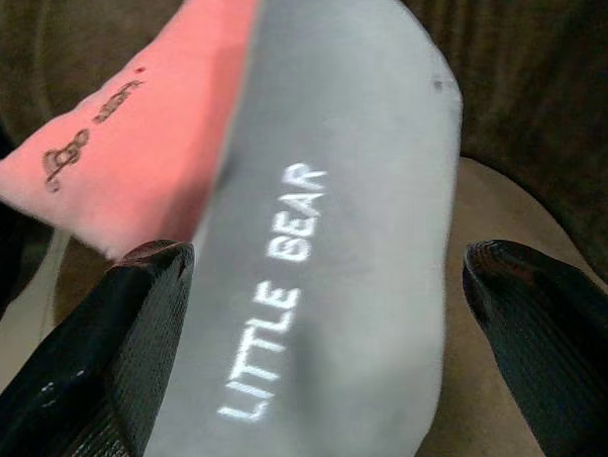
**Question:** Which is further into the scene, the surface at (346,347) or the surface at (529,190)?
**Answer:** the surface at (529,190)

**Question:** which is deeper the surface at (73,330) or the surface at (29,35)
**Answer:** the surface at (29,35)

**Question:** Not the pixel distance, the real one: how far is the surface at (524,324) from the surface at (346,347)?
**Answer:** 11.7 cm

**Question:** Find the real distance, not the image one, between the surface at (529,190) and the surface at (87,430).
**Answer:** 56.0 cm

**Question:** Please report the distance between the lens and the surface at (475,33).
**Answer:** 46.9 cm

